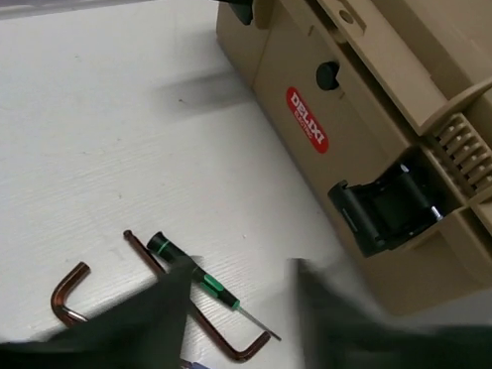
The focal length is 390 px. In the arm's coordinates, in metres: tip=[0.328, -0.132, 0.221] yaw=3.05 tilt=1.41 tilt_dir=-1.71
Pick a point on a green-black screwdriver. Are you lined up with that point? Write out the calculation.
Green-black screwdriver: pixel (159, 244)
Where the gripper would land, going straight down: (187, 361)
Gap right in the image ≈ -0.035 m
Gap up in the image ≈ 0.096 m
Image right, in the arm's axes = (cos(yaw), sin(yaw)) = (cos(3.05), sin(3.05)) = (-0.996, 0.091)
Image up, in the arm's axes = (-sin(yaw), cos(yaw)) = (-0.091, -0.996)
Move = gap right × image right + gap up × image up = -0.035 × (-0.996, 0.091) + 0.096 × (-0.091, -0.996) = (0.026, -0.099) m
Goal = tip + move = (0.328, -0.132) + (0.026, -0.099) = (0.354, -0.231) m
Length of the move = √(0.026² + (-0.099)²) = 0.102 m
Lined up (within 0.02 m)? 0.102 ≥ 0.02, so no
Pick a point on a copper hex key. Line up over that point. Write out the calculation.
Copper hex key: pixel (245, 355)
Where the gripper would land, going straight down: (187, 361)
Gap right in the image ≈ 0.049 m
Gap up in the image ≈ 0.005 m
Image right, in the arm's axes = (cos(yaw), sin(yaw)) = (cos(3.05), sin(3.05)) = (-0.996, 0.091)
Image up, in the arm's axes = (-sin(yaw), cos(yaw)) = (-0.091, -0.996)
Move = gap right × image right + gap up × image up = 0.049 × (-0.996, 0.091) + 0.005 × (-0.091, -0.996) = (-0.049, -0.001) m
Goal = tip + move = (0.328, -0.132) + (-0.049, -0.001) = (0.279, -0.133) m
Length of the move = √((-0.049)² + (-0.001)²) = 0.049 m
Lined up before moving (within 0.02 m)? 0.049 ≥ 0.02, so no
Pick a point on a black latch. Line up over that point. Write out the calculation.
Black latch: pixel (386, 211)
Where the gripper would land, going straight down: (187, 361)
Gap right in the image ≈ 0.110 m
Gap up in the image ≈ 0.074 m
Image right, in the arm's axes = (cos(yaw), sin(yaw)) = (cos(3.05), sin(3.05)) = (-0.996, 0.091)
Image up, in the arm's axes = (-sin(yaw), cos(yaw)) = (-0.091, -0.996)
Move = gap right × image right + gap up × image up = 0.110 × (-0.996, 0.091) + 0.074 × (-0.091, -0.996) = (-0.116, -0.064) m
Goal = tip + move = (0.328, -0.132) + (-0.116, -0.064) = (0.212, -0.196) m
Length of the move = √((-0.116)² + (-0.064)²) = 0.132 m
Lined up before moving (within 0.02 m)? 0.132 ≥ 0.02, so no
